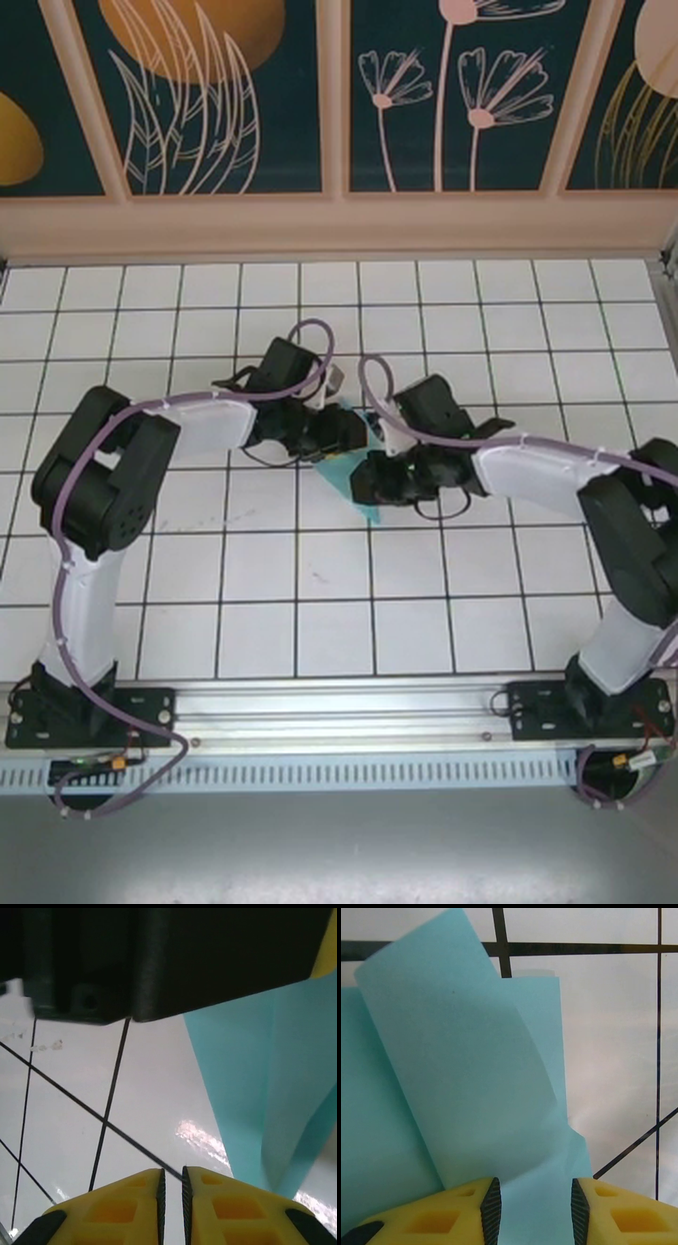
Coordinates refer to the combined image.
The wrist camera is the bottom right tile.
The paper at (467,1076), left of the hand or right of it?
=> Left
